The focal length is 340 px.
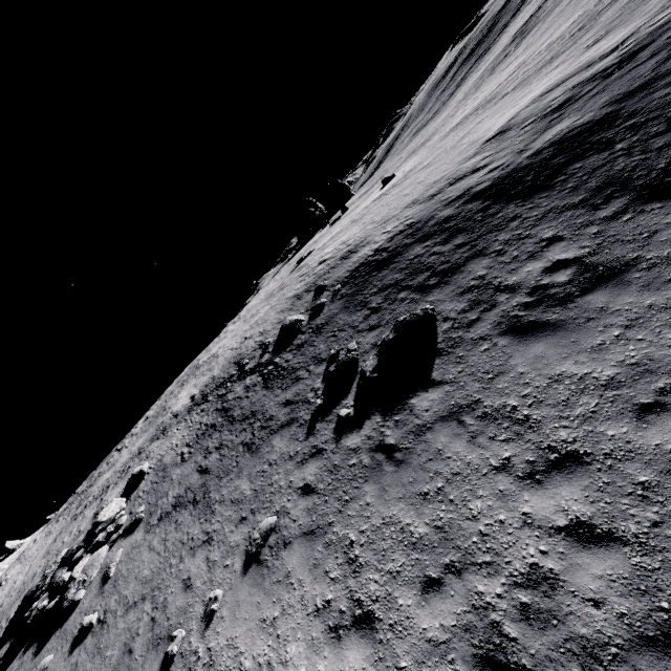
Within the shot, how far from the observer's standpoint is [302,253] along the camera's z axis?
5191 centimetres

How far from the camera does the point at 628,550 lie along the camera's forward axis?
4051 millimetres

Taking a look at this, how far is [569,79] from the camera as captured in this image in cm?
1461

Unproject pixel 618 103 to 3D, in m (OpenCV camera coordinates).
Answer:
(8.84, -7.27, 10.50)

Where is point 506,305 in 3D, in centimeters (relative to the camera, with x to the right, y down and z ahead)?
(418, -73, 819)

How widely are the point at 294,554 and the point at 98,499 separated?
1812 centimetres

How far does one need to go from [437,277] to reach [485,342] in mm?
4025

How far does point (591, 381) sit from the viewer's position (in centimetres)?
566

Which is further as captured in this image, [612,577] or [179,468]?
[179,468]

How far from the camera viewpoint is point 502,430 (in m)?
6.21

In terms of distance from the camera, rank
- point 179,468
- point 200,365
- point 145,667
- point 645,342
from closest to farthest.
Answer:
point 645,342, point 145,667, point 179,468, point 200,365

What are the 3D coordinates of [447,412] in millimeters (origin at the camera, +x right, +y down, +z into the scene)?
(2441, 1685, 7336)

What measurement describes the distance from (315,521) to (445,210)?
42.4 ft

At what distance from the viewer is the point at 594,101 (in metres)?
11.6

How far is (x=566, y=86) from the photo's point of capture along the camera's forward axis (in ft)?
46.9

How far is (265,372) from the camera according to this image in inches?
622

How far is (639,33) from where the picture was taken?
495 inches

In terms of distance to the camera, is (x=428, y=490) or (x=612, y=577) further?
(x=428, y=490)

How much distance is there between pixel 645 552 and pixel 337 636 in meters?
4.72

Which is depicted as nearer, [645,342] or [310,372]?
[645,342]

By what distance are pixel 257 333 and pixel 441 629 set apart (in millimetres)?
18391

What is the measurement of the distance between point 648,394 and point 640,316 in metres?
1.62

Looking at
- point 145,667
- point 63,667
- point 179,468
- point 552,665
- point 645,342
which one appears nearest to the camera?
point 552,665
